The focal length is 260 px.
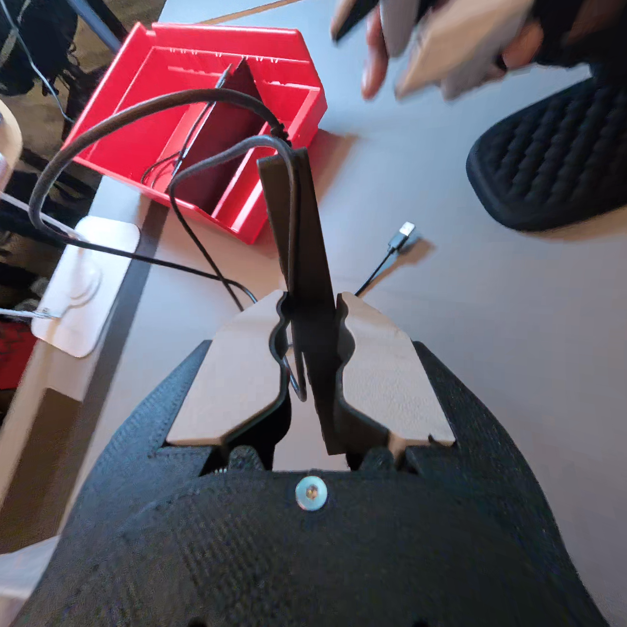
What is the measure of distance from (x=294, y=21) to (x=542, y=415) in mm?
627

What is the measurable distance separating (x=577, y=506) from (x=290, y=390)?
10.07 inches

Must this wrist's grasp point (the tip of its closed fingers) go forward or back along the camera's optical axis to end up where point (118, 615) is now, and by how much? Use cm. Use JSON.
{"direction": "back", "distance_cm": 10.7}

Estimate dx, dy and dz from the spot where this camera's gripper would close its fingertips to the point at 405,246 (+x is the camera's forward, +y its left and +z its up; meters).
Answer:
(0.146, -0.101, 0.065)

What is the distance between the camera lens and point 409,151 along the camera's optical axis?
0.312 metres

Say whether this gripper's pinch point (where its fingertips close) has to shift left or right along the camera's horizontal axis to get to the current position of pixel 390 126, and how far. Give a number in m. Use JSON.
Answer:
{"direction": "right", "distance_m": 0.096}

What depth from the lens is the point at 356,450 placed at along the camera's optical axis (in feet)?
0.247

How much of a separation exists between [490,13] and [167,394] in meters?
0.183

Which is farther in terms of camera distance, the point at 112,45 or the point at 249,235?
the point at 112,45

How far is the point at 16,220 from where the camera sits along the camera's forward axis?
139.8cm

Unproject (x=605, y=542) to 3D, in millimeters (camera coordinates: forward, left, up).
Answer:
(195, -217, -170)

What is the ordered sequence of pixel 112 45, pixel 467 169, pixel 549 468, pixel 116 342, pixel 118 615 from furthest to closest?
pixel 112 45, pixel 116 342, pixel 467 169, pixel 549 468, pixel 118 615

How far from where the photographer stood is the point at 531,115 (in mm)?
259

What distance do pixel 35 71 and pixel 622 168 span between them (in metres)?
2.536

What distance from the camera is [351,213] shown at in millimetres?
319

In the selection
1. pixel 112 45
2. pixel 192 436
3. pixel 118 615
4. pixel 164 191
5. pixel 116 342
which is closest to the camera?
pixel 118 615

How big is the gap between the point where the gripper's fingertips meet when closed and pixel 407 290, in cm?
16.9

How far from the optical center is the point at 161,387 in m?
0.076

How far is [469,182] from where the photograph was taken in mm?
283

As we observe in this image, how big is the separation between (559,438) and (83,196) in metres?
2.425

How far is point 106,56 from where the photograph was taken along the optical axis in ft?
6.705

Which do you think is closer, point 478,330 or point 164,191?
point 478,330

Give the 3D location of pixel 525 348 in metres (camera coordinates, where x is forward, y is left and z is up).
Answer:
(0.236, -0.190, -0.032)

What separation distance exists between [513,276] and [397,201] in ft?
0.469

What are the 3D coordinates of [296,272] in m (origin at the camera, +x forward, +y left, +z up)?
(0.123, 0.008, 0.019)

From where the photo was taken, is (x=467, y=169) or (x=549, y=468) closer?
(x=549, y=468)

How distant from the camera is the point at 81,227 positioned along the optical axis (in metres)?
0.471
